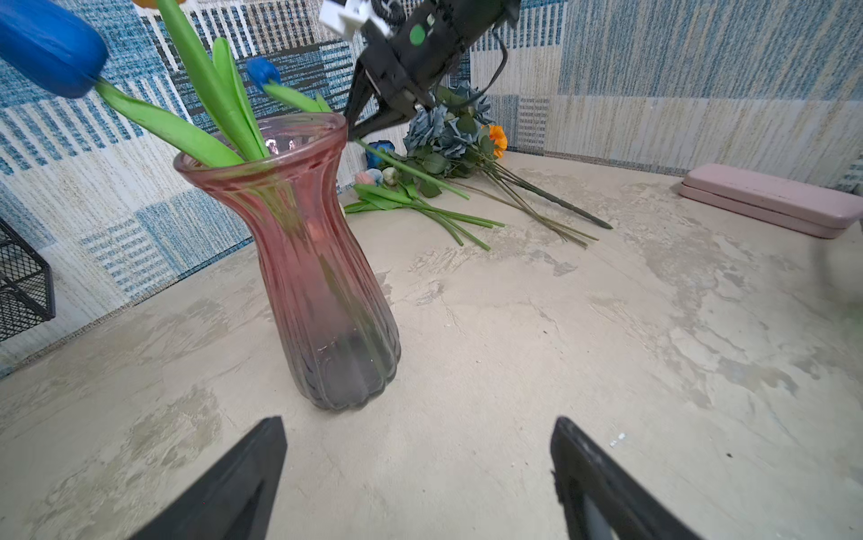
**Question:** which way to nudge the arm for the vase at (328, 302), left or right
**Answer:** left

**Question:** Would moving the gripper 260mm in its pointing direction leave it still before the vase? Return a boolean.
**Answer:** false

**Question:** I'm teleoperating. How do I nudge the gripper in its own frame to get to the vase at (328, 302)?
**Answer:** left: 60mm; down: 35mm; forward: 122mm

